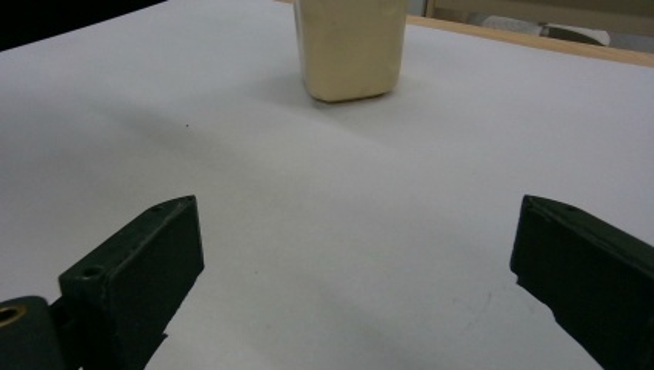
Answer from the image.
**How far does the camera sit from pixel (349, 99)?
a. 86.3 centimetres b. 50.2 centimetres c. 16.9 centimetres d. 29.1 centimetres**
d

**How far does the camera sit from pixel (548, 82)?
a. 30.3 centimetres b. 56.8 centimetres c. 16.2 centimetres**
a

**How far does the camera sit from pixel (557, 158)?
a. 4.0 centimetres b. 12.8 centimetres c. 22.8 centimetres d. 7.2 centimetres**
c

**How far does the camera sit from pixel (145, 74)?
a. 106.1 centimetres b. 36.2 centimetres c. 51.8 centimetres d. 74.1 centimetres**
b

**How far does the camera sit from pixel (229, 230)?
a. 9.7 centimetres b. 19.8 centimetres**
b

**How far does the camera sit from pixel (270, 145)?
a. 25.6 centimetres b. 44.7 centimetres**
a

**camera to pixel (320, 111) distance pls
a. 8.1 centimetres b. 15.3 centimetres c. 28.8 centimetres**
c

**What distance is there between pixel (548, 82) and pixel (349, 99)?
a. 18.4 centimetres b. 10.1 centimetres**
a

